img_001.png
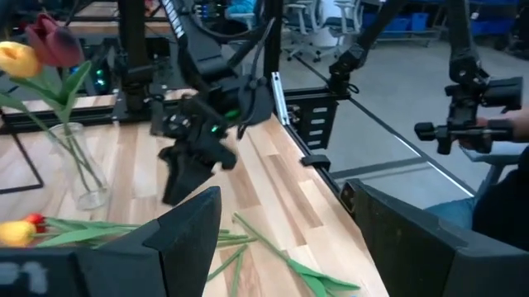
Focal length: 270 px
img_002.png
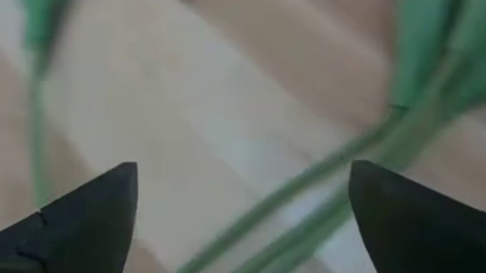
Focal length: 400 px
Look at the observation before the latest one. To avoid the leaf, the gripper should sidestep right.
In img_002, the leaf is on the right.
